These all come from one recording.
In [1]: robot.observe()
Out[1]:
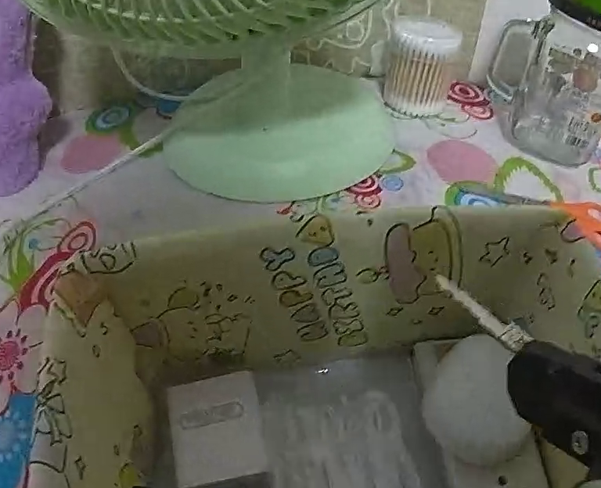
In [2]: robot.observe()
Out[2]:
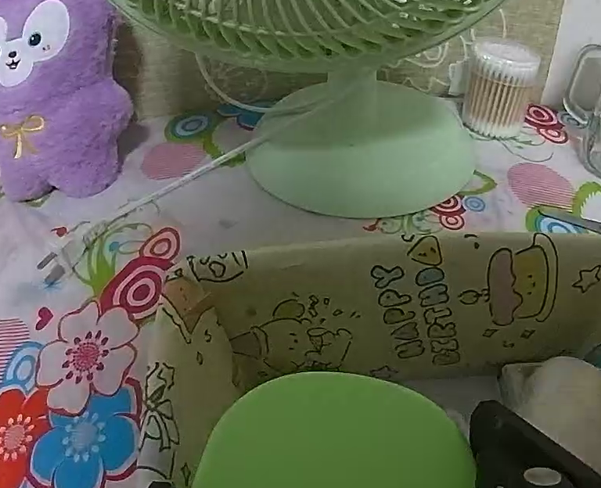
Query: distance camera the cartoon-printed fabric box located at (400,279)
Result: 168 mm
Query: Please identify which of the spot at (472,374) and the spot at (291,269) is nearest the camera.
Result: The spot at (291,269)
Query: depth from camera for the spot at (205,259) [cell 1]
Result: 162 mm
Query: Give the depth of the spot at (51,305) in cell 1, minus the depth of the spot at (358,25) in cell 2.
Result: -60 mm
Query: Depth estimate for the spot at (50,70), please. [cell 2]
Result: 307 mm
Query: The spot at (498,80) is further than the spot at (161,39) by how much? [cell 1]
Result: 168 mm
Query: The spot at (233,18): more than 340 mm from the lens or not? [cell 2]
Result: No
